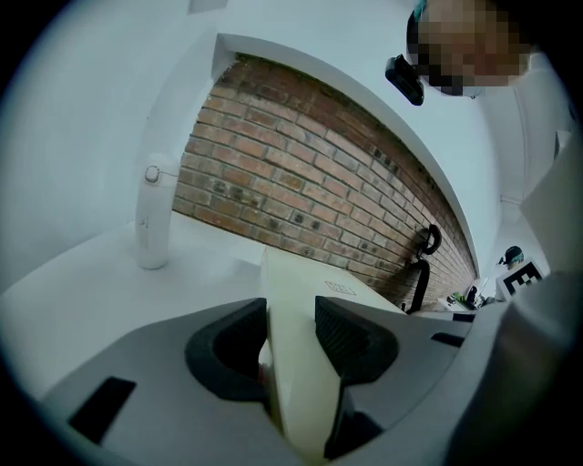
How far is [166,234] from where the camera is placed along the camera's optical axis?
213 mm

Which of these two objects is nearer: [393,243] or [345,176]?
[345,176]

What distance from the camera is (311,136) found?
0.472 m

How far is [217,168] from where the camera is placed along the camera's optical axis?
1.482 ft

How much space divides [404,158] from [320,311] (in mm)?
862

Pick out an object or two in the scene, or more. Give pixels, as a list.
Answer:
- board [296, 299]

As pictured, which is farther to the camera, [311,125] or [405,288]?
[405,288]

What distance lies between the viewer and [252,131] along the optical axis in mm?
433

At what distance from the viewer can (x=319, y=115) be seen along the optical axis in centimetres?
44.6

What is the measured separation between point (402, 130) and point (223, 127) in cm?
72.3

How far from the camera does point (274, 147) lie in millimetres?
464

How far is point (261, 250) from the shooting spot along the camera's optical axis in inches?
20.35

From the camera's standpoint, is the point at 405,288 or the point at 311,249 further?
the point at 405,288

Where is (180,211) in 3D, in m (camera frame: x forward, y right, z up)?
(0.471, -0.452, 0.084)

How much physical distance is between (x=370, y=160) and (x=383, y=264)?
59.5cm

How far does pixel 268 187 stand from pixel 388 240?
69.7 centimetres

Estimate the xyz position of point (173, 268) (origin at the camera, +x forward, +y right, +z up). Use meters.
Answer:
(0.244, -0.261, -0.082)

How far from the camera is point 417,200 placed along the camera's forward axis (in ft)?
2.118
